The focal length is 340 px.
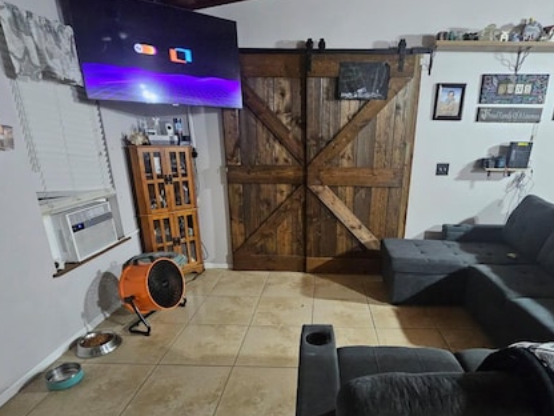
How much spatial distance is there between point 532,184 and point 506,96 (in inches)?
35.6

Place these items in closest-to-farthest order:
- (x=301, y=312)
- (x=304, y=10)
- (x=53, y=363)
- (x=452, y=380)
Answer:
(x=452, y=380)
(x=53, y=363)
(x=301, y=312)
(x=304, y=10)

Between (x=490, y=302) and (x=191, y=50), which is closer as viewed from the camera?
(x=490, y=302)

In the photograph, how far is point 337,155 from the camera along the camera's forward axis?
11.3ft

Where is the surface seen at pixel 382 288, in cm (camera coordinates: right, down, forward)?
(106, 80, 318)

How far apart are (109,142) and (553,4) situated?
3926mm

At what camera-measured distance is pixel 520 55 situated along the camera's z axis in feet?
9.79

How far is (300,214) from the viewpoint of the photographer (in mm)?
3627

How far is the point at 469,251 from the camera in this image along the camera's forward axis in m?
2.86

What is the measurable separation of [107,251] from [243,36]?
2.24 m

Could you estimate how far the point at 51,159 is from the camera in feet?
8.20

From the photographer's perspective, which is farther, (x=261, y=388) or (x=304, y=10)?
(x=304, y=10)

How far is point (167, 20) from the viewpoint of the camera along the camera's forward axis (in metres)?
2.99

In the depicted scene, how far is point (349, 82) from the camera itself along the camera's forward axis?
10.8 feet

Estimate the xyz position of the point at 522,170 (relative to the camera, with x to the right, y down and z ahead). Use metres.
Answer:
(2.41, -0.37, 3.10)

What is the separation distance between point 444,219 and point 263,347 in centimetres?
231

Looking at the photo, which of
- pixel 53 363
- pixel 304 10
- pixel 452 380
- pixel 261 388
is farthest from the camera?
pixel 304 10

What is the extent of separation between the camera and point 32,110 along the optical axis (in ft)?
7.90

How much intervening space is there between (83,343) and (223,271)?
1586 millimetres

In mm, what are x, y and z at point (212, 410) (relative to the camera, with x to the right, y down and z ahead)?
(-333, 1085, 1768)

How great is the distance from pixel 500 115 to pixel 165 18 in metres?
2.99

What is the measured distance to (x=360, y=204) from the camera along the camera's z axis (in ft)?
11.5
